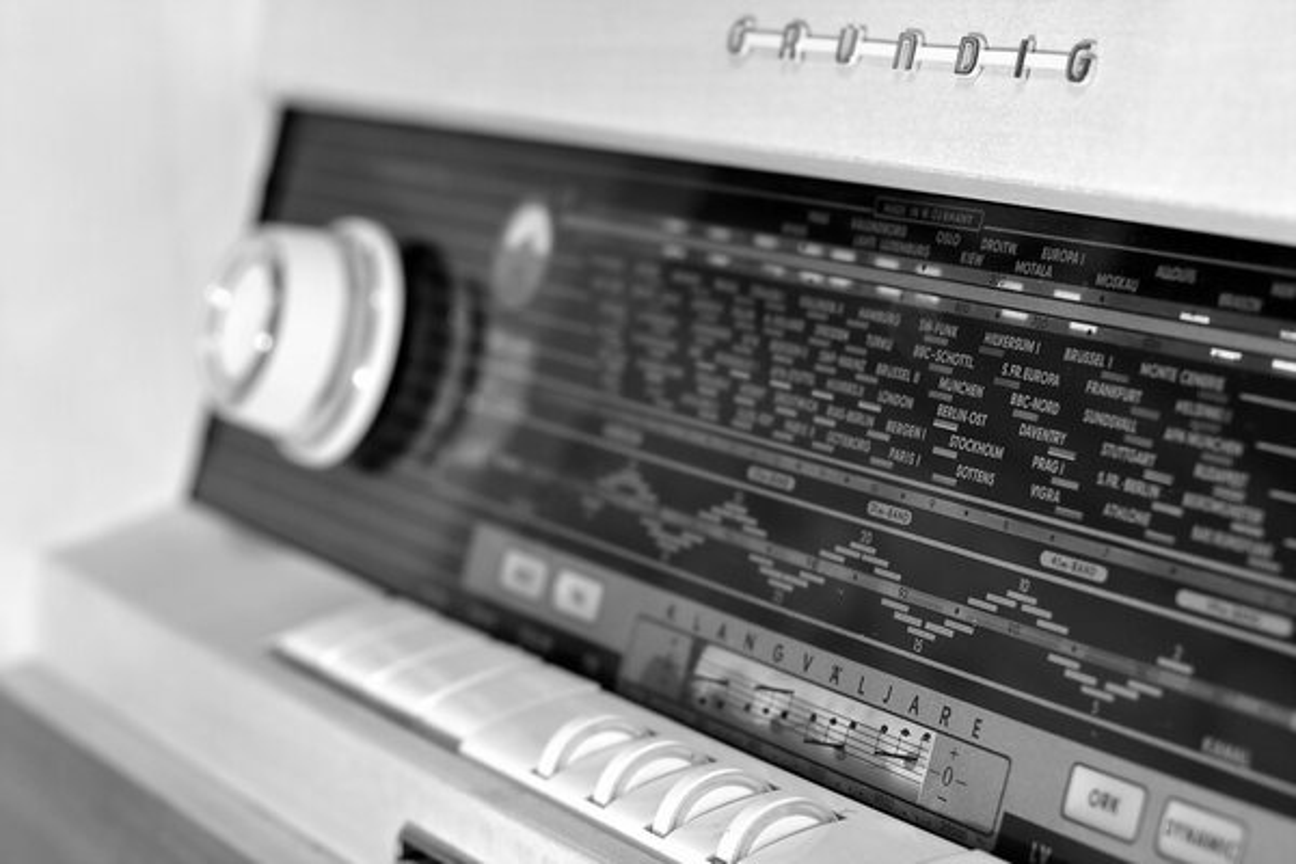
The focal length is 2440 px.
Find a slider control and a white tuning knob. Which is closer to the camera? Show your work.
Slider control: pixel (703, 795), depth ≈ 42.3 cm
White tuning knob: pixel (305, 335), depth ≈ 51.1 cm
Depths: 42.3 < 51.1
Closer to the camera: slider control
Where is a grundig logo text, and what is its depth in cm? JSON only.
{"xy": [914, 52], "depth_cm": 42.8}
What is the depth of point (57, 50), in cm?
54.2
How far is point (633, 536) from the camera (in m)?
0.47
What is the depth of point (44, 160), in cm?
54.7
